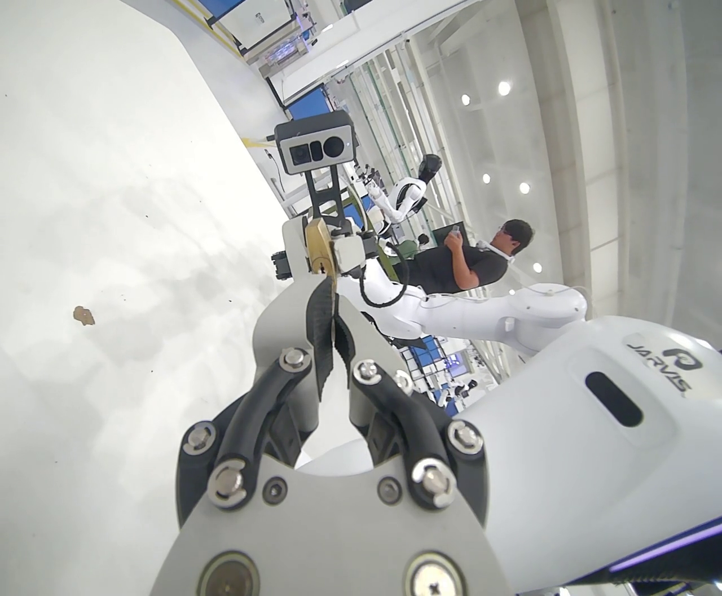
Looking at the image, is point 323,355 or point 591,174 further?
point 591,174

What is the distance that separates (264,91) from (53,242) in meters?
5.429

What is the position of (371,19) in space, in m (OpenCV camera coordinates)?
(0.429, -4.064, 3.638)

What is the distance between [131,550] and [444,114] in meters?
6.039

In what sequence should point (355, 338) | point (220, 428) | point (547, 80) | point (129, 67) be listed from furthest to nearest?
point (547, 80) > point (129, 67) > point (355, 338) > point (220, 428)

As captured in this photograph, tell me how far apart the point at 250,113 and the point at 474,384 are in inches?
217.62

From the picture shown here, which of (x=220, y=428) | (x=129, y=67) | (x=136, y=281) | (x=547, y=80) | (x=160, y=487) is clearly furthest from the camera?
(x=547, y=80)

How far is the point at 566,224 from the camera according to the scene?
12.712ft

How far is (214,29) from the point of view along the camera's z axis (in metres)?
3.142

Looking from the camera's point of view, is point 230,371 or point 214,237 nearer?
point 230,371

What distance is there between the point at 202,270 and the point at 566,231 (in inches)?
205.17

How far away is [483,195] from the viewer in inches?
202.08

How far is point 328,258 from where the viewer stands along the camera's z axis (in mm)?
153

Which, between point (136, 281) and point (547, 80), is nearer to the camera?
point (136, 281)

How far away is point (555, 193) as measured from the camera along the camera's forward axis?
3.821 metres

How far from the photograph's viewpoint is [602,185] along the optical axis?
311.7cm

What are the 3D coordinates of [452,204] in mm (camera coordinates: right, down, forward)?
(2281, -1994, 5492)

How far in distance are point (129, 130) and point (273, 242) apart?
28.1 centimetres

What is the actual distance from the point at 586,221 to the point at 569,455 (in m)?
4.555

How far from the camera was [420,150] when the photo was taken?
5238 mm

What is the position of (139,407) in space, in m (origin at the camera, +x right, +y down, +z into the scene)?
(-0.139, 0.073, 0.178)

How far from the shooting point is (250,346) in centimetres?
32.6

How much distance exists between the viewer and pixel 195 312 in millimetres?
265
